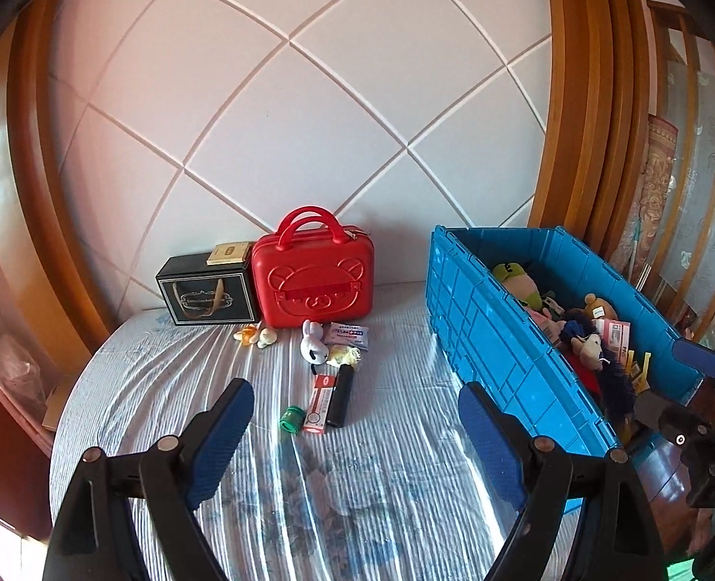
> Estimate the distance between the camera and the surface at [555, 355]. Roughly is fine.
~31 centimeters.
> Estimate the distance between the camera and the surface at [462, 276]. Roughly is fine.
~50 centimeters.
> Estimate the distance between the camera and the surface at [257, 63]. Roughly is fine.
~52 centimeters.
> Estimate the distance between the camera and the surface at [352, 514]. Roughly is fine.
~40 centimeters.
